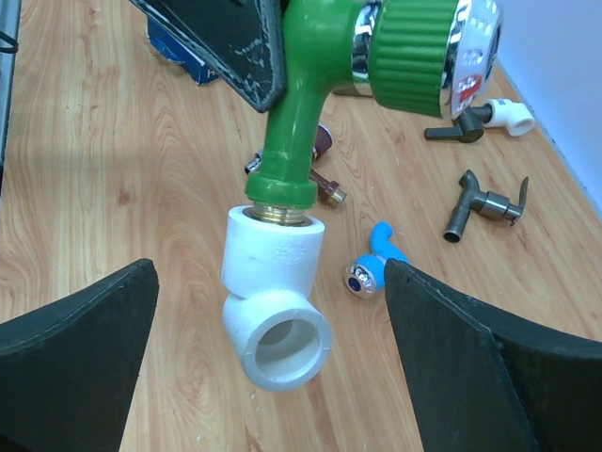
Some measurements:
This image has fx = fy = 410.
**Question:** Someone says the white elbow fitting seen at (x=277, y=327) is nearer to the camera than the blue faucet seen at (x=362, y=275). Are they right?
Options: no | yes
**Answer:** yes

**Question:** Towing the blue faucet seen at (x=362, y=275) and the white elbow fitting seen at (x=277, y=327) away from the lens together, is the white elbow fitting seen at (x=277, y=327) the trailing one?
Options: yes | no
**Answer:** yes

